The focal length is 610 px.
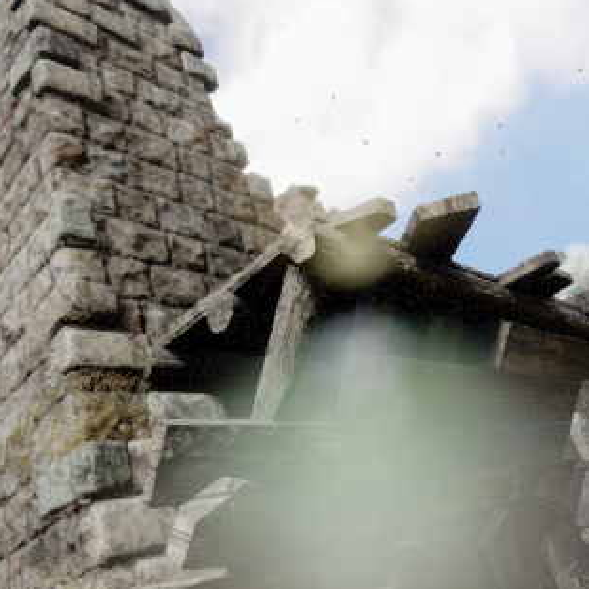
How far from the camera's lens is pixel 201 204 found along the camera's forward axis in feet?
21.4

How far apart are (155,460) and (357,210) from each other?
1960 millimetres

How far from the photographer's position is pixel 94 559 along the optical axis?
408 centimetres

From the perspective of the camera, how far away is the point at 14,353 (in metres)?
5.47

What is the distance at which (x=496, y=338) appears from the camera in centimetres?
550

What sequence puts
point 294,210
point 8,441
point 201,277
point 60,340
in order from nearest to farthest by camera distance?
point 60,340, point 8,441, point 201,277, point 294,210

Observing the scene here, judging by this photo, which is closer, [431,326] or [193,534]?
[193,534]

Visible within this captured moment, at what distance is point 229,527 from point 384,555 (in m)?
1.92

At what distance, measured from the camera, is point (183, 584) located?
12.4ft

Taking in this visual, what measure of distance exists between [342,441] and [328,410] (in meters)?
1.83

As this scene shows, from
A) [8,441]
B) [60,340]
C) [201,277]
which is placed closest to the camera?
[60,340]

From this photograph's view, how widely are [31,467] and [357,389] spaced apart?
2.54 m

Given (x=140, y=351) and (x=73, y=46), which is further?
(x=73, y=46)

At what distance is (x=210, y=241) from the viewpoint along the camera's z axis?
20.8ft

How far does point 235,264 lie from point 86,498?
2850 millimetres

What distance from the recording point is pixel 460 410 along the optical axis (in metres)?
5.36

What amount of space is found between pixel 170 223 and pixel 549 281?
3.78 meters

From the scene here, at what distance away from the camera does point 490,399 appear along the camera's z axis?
18.7 feet

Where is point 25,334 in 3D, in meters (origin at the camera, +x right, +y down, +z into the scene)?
(-2.16, 0.33, 5.23)

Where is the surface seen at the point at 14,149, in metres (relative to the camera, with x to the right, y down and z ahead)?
(-2.69, -1.41, 6.27)

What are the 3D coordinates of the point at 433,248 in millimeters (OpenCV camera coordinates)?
(1108, -360, 4704)

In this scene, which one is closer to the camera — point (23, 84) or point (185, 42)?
point (23, 84)

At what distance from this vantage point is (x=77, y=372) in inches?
183
